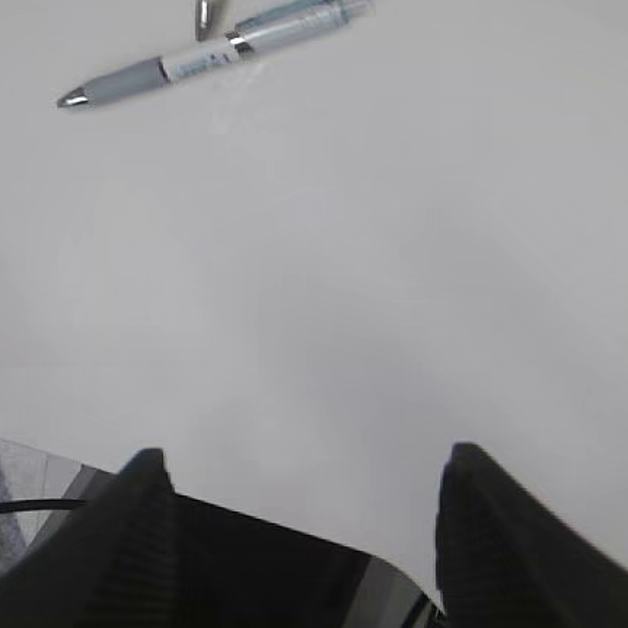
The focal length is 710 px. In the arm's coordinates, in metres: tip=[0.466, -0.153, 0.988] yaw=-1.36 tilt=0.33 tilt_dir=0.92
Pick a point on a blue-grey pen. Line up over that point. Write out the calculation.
Blue-grey pen: pixel (316, 15)
Spot straight below the gripper: (393, 292)
Error right in the picture ~ -0.035 m
Error up in the picture ~ 0.119 m
Picture right, in the arm's axes = (cos(yaw), sin(yaw)) = (cos(-1.36), sin(-1.36)) = (0.209, -0.978)
Picture up, in the arm's axes = (-sin(yaw), cos(yaw)) = (0.978, 0.209)
Move = error right * picture right + error up * picture up = -0.035 * (0.209, -0.978) + 0.119 * (0.978, 0.209) = (0.109, 0.059) m
Goal = tip + move = (0.466, -0.153) + (0.109, 0.059) = (0.575, -0.094) m
Distance to move = sqrt(0.109**2 + 0.059**2) = 0.124 m
Lined up before moving (within 0.02 m)? 0.124 >= 0.02, so no
